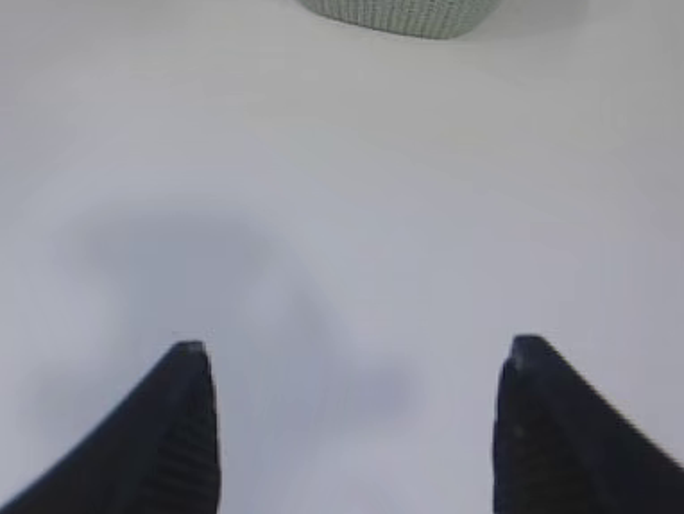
In camera coordinates, the spot at column 224, row 504 has a depth of 16.4 inches.
Going straight from the spot at column 213, row 231 to the spot at column 478, row 437 covers 6.7 inches.
Measured from the camera, the spot at column 45, row 171 is 18.6 inches away.
When the spot at column 213, row 231 and the spot at column 527, row 436 are compared by camera distance, the farther is the spot at column 213, row 231.
The camera sees the spot at column 217, row 373 at a depth of 17.3 inches.
